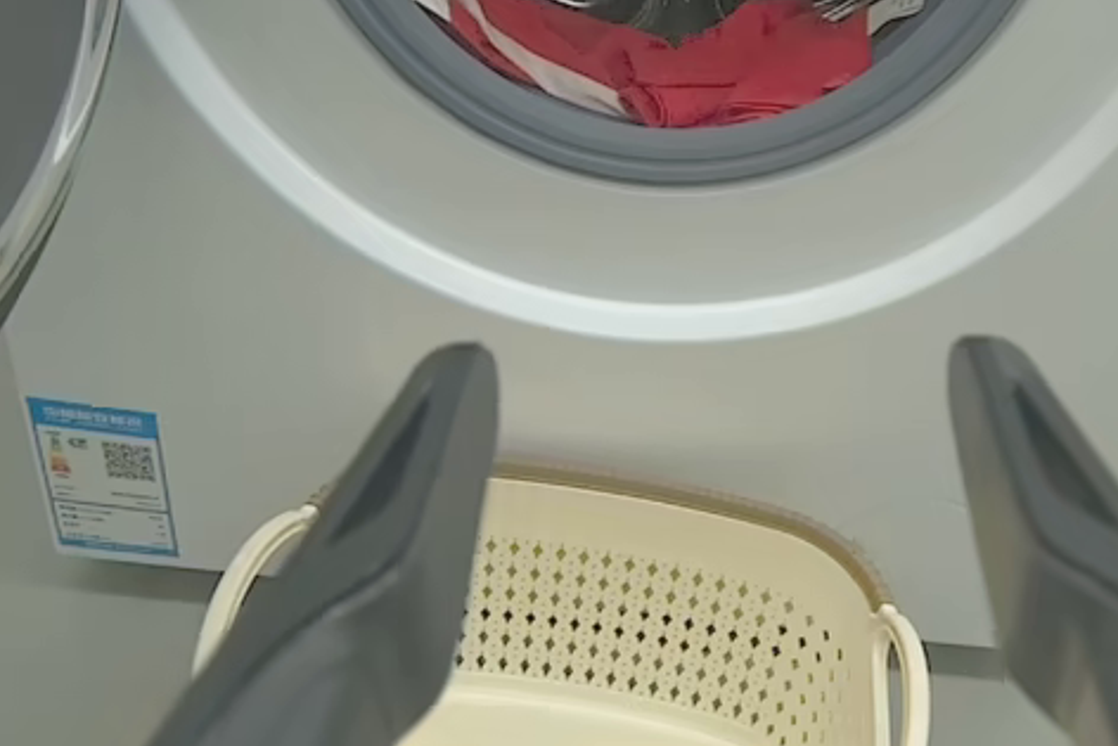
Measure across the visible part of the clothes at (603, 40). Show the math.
Actual size: about 19.2 cm
Opposite edges: (420, 6), (846, 85)
Size in pixels = sqrt((846 - 420)^2 + (85 - 6)^2) = 433 px
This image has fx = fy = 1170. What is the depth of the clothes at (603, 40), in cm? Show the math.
Distance from the camera = focal length * actual size / size in pixels = 1170 * 19.2 / 433 = 51.9 cm
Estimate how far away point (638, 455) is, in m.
0.590
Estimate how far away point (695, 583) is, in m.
0.592
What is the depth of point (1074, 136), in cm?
52.1
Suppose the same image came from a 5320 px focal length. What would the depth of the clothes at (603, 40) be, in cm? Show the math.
Distance from the camera = focal length * actual size / size in pixels = 5320 * 19.2 / 433 = 235.9 cm
